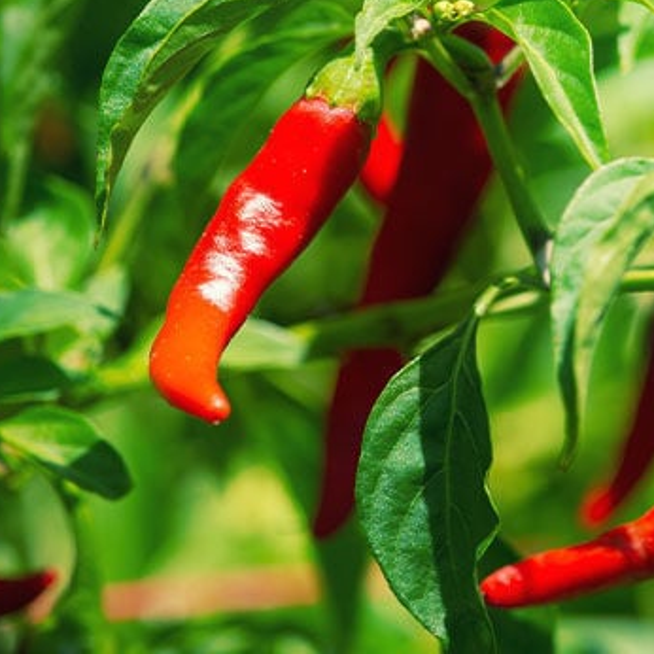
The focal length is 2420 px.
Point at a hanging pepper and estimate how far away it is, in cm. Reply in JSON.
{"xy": [411, 250], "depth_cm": 58.0}
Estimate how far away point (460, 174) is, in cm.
58.1
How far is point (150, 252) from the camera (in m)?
0.604
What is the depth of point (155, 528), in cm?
72.2
